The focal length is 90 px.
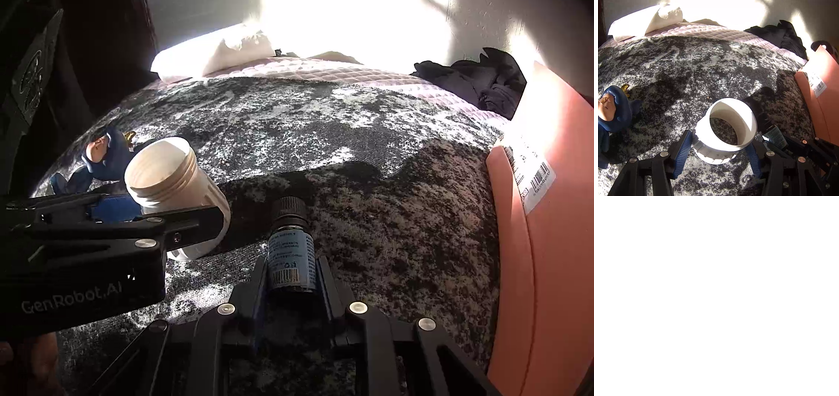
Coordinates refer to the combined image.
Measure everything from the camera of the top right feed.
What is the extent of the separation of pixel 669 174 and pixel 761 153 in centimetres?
7.2

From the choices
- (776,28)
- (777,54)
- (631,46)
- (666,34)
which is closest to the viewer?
(631,46)

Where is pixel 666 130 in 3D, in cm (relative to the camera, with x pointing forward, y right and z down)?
(11.3, -6.0, 3.3)

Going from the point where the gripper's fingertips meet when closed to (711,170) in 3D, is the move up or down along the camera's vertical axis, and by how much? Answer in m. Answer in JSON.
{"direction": "down", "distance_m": 0.040}

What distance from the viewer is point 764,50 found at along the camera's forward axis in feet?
0.93

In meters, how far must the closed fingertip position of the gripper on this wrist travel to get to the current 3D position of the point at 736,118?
0.03

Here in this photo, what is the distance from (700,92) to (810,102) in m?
0.25

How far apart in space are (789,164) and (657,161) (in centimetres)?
9.9

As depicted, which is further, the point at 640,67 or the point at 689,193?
the point at 640,67

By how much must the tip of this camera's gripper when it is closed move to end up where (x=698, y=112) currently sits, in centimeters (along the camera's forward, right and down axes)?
(0.5, -2.4, -2.1)

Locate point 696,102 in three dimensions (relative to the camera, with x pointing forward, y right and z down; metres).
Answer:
(0.141, -0.029, 0.002)

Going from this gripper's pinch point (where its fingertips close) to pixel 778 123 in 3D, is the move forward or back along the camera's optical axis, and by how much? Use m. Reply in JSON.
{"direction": "forward", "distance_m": 0.024}

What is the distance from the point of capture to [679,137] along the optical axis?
113 mm

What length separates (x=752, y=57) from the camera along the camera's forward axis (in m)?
0.24

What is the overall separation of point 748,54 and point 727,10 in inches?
11.63

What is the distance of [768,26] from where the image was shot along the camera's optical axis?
0.39m

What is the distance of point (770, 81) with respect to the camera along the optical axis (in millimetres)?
204

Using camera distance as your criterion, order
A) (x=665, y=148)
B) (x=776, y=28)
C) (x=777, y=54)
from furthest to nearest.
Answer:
1. (x=776, y=28)
2. (x=777, y=54)
3. (x=665, y=148)

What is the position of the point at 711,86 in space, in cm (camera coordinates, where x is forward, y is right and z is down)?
(16.2, -1.0, -2.3)

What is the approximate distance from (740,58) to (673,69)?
0.14 m

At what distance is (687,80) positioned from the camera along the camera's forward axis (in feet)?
0.51

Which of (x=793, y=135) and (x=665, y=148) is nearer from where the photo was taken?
(x=665, y=148)

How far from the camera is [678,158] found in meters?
0.07

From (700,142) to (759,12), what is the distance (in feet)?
1.80

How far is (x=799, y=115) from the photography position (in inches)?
6.92

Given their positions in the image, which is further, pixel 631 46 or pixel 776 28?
pixel 776 28

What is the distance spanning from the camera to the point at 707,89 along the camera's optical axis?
6.18 inches
